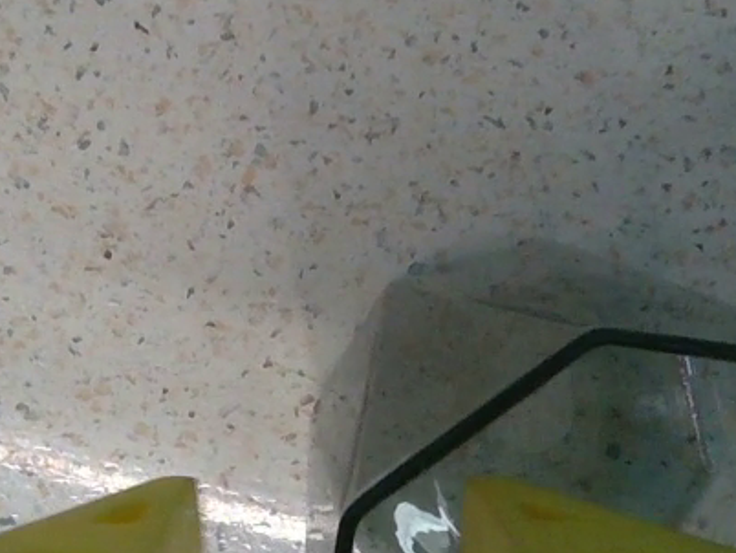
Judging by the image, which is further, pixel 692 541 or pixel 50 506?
pixel 50 506

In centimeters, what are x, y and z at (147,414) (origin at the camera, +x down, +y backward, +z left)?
(3.3, -17.2, 5.4)

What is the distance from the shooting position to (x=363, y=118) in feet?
0.544

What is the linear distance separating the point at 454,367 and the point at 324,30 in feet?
0.277

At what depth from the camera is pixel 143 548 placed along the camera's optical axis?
0.070 meters

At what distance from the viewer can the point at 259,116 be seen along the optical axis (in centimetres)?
16.6

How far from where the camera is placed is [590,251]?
16.9cm

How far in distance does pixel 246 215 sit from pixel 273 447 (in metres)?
0.056

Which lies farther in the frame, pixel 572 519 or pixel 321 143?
pixel 321 143

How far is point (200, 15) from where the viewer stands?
0.164m

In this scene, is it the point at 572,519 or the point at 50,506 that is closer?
the point at 572,519

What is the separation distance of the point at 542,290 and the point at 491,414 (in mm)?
32

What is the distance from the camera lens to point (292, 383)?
0.562 ft

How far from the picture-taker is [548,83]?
0.165 metres

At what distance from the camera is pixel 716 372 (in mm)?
171

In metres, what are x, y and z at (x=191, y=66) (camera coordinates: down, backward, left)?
(-0.050, -0.165, 0.042)

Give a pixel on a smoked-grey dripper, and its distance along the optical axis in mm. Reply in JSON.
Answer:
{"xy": [592, 440], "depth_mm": 173}

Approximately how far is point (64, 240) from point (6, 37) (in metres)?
0.051
